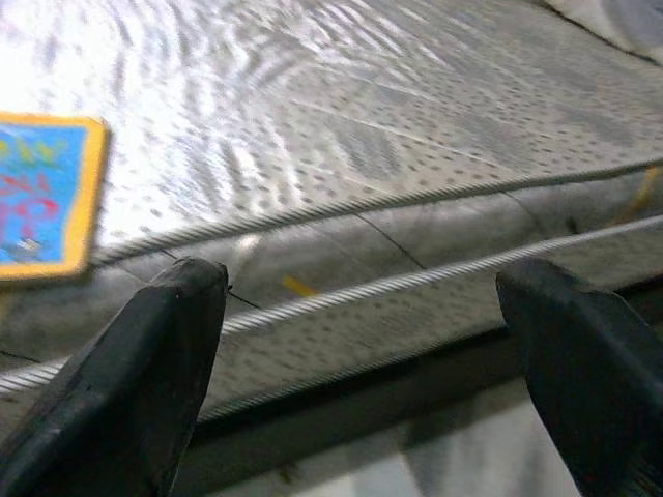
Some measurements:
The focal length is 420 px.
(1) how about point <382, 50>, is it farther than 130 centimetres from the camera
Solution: no
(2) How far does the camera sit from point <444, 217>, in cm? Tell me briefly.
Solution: Looks like 35.2 centimetres.
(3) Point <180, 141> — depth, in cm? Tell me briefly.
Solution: Approximately 37.1 centimetres.
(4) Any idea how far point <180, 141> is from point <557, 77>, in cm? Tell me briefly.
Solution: It's about 52.1 centimetres.
